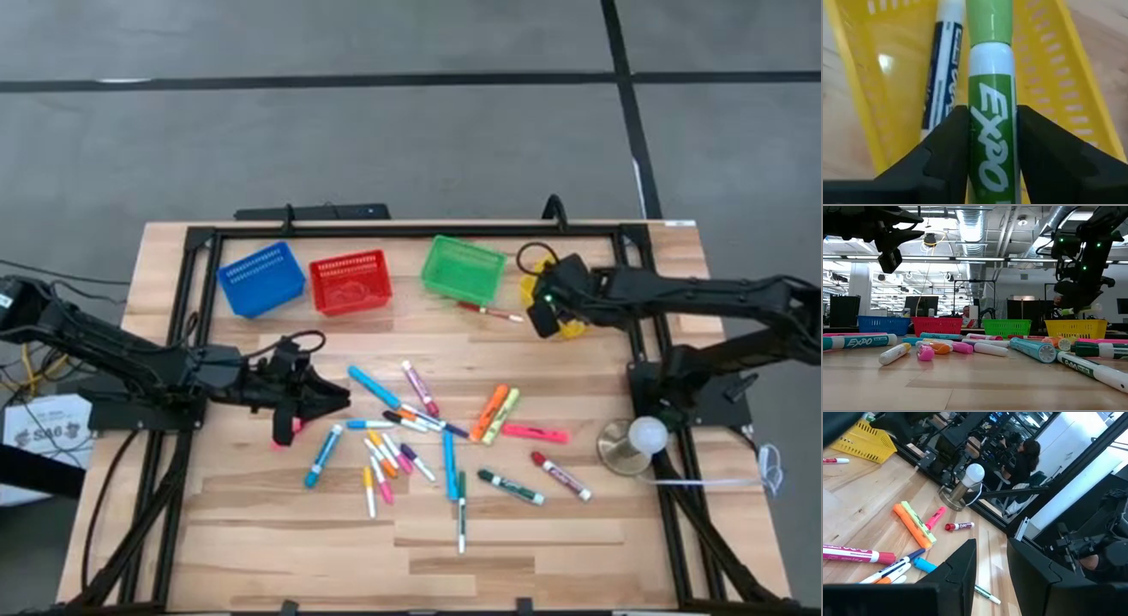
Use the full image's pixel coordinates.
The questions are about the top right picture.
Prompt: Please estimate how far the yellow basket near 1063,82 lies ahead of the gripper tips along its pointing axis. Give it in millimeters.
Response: 61mm

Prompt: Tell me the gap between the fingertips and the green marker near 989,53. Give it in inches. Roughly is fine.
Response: 1in

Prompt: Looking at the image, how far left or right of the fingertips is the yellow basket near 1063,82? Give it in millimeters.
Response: Right 47mm

